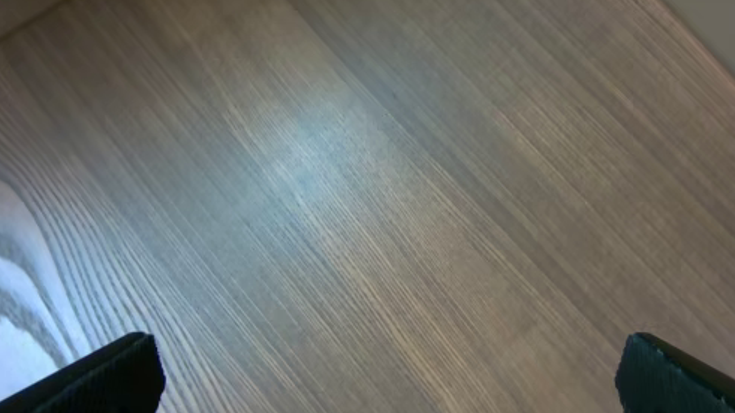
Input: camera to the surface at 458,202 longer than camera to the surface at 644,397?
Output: Yes
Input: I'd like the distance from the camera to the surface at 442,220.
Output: The surface at 442,220 sits about 0.400m away.
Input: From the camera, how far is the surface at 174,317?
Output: Close to 0.394m.
